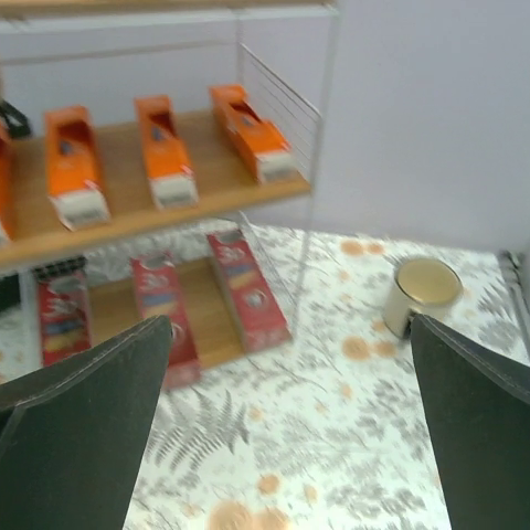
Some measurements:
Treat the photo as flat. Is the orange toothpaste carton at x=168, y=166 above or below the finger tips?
Above.
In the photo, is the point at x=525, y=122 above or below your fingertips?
Above.
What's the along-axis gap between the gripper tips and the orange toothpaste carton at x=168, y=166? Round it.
21 cm.
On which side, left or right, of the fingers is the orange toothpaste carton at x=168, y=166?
Left.
